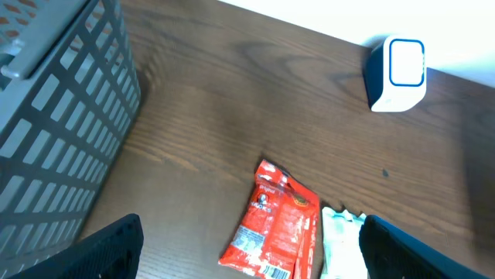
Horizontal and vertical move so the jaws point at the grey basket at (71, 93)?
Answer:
left by 14.3 centimetres, up by 1.7 centimetres
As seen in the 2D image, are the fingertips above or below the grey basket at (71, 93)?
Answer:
below
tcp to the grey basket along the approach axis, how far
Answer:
12.6 centimetres
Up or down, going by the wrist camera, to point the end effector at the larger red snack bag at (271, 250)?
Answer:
down
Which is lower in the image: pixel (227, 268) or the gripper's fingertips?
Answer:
pixel (227, 268)
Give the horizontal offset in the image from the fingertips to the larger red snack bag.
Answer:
right by 3.2 centimetres
